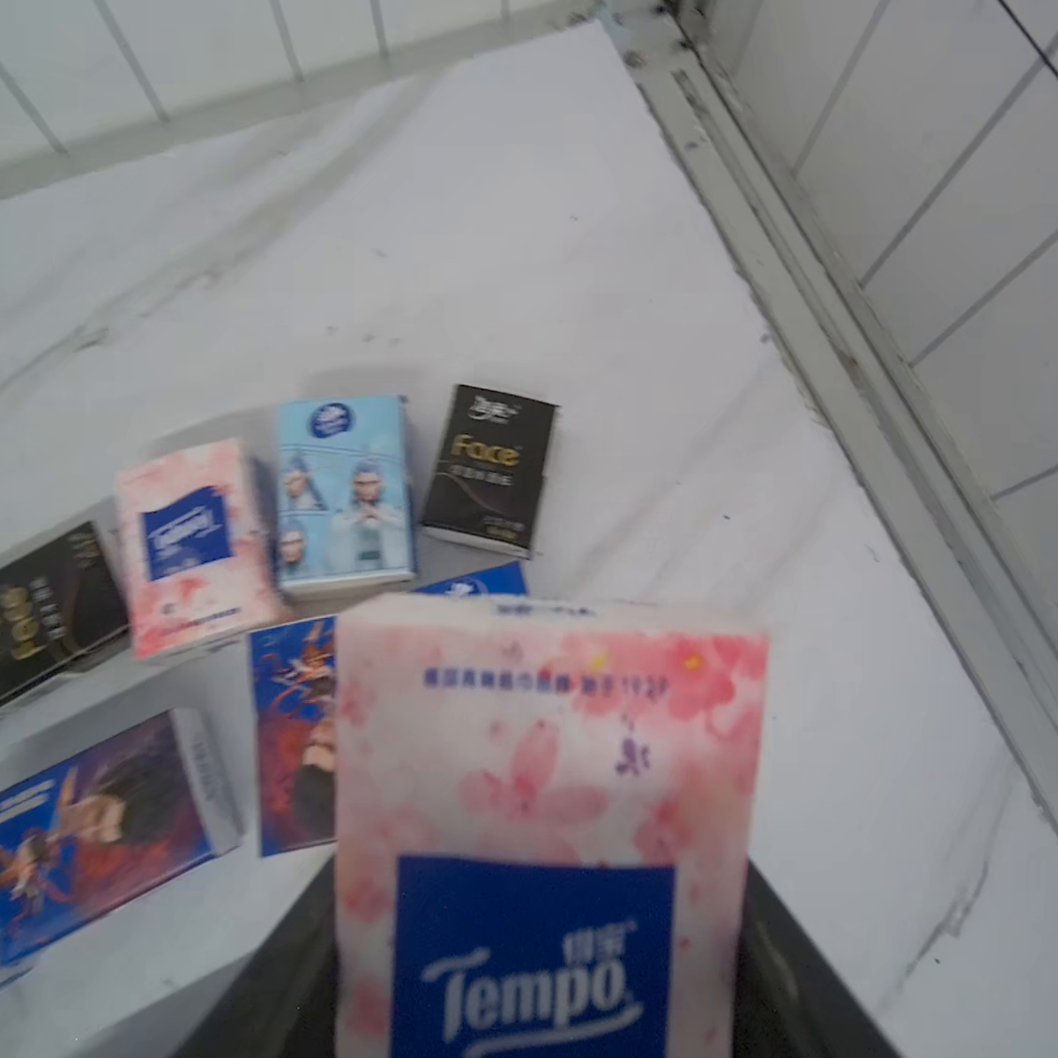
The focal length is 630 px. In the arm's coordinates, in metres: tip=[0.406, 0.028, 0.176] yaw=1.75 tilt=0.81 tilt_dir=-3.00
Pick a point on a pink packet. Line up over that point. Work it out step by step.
Pink packet: pixel (547, 732)
Going straight down, the gripper lands at: (544, 883)
Gap right in the picture ≈ -0.001 m
Gap up in the picture ≈ 0.018 m
Picture right, in the arm's axes = (cos(yaw), sin(yaw)) = (cos(1.75), sin(1.75)) = (-0.178, 0.984)
Picture up, in the arm's axes = (-sin(yaw), cos(yaw)) = (-0.984, -0.178)
Move = gap right × picture right + gap up × picture up = -0.001 × (-0.178, 0.984) + 0.018 × (-0.984, -0.178) = (-0.018, -0.004) m
Target = tip + move = (0.406, 0.028) + (-0.018, -0.004) = (0.388, 0.024) m
Length of the move = √((-0.018)² + (-0.004)²) = 0.018 m
Lined up already (within 0.02 m)? 0.018 < 0.02, so yes
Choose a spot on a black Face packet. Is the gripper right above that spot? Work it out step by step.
Black Face packet: pixel (485, 491)
Going straight down, the gripper lands at: (544, 883)
Gap right in the picture ≈ -0.020 m
Gap up in the picture ≈ 0.115 m
Picture right, in the arm's axes = (cos(yaw), sin(yaw)) = (cos(1.75), sin(1.75)) = (-0.178, 0.984)
Picture up, in the arm's axes = (-sin(yaw), cos(yaw)) = (-0.984, -0.178)
Move = gap right × picture right + gap up × picture up = -0.020 × (-0.178, 0.984) + 0.115 × (-0.984, -0.178) = (-0.110, -0.040) m
Target = tip + move = (0.406, 0.028) + (-0.110, -0.040) = (0.296, -0.012) m
Length of the move = √((-0.110)² + (-0.040)²) = 0.117 m
Lined up (within 0.02 m)? 0.117 ≥ 0.02, so no
